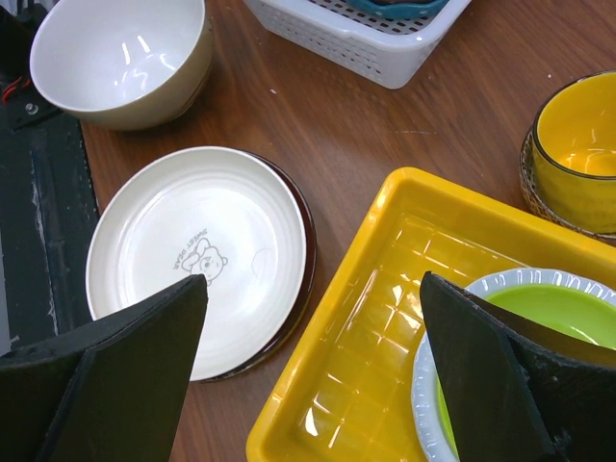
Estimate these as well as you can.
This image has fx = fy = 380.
- Would turning the camera right swing it toward or away from the yellow mug?
- toward
- If someone accidentally deleted half the image and the yellow mug survived, which half went, left or right?
- left
